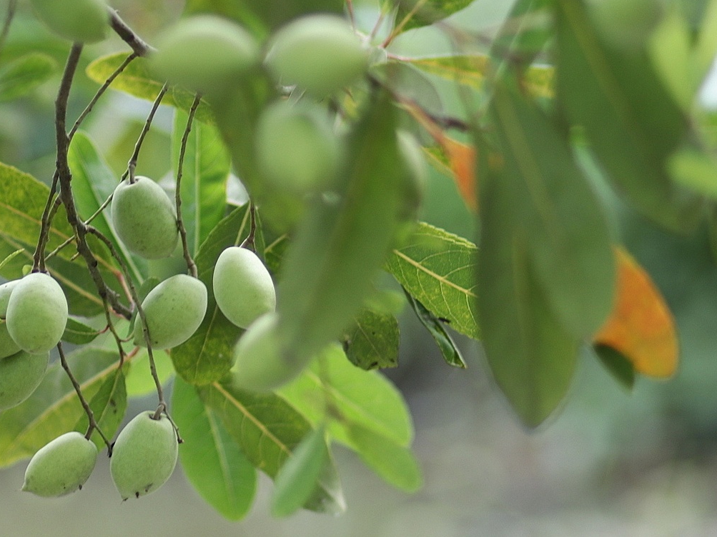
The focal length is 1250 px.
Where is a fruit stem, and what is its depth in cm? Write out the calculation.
Position in the image: (179, 192)
Edge pixels: (188, 272), (196, 96)
Size in the image = √((196 − 188)² + (272 − 96)²) = 176 px
Real size ≈ 6.8 cm
Distance from the camera = focal length × real size ÷ size in the image = 1250 × 6.8 ÷ 176 = 48.3 cm
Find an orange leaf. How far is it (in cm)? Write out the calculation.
Position in the image: (640, 322)
Edge pixels: (617, 247), (658, 377)
Size in the image = √((658 − 617)² + (377 − 247)²) = 136 px
Real size ≈ 4.6 cm
Distance from the camera = focal length × real size ÷ size in the image = 1250 × 4.6 ÷ 136 = 42.3 cm
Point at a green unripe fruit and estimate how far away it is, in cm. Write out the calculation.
Position in the image: (204, 52)
Edge pixels: (149, 61), (257, 48)
Size in the image = √((257 − 149)² + (61 − 48)²) = 109 px
Real size ≈ 2.8 cm
Distance from the camera = focal length × real size ÷ size in the image = 1250 × 2.8 ÷ 109 = 32.1 cm
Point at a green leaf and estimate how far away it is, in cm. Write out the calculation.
Position in the image: (342, 240)
Edge pixels: (294, 363), (394, 109)
Size in the image = √((394 − 294)² + (363 − 109)²) = 273 px
Real size ≈ 7.0 cm
Distance from the camera = focal length × real size ÷ size in the image = 1250 × 7.0 ÷ 273 = 32.1 cm
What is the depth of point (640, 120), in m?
0.320
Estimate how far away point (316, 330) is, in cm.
31.3
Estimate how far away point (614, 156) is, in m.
0.321
